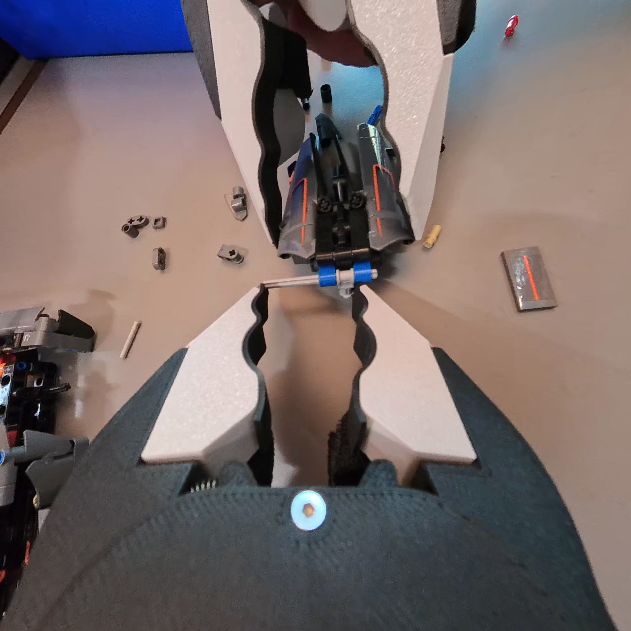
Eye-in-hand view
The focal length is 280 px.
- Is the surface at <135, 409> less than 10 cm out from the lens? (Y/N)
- Y
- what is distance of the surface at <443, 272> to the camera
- Approx. 15.1 cm
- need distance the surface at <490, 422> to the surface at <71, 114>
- Approx. 38.6 cm
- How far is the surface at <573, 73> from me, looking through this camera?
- Approx. 16.7 cm
